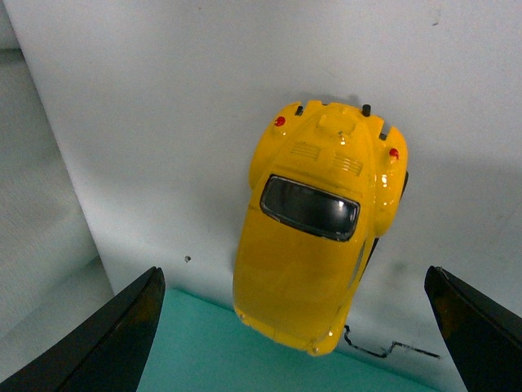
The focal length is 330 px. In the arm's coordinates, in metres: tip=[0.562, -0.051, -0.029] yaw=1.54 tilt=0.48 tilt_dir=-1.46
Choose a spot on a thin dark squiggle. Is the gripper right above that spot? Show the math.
Thin dark squiggle: at (382, 355)
Where the gripper would land: (289, 269)
Gap right in the image: about 0.038 m
Gap up in the image: about -0.065 m
Image right, in the arm's axes = (cos(yaw), sin(yaw)) = (cos(1.54), sin(1.54)) = (0.031, 1.000)
Image up, in the arm's axes = (-sin(yaw), cos(yaw)) = (-1.000, 0.031)
Move = gap right * image right + gap up * image up = 0.038 * (0.031, 1.000) + (-0.065) * (-1.000, 0.031) = (0.066, 0.036) m
Goal = tip + move = (0.562, -0.051) + (0.066, 0.036) = (0.628, -0.015) m
Distance to move = sqrt(0.066^2 + 0.036^2) = 0.075 m
Lined up (within 0.02 m)? 0.075 >= 0.02, so no
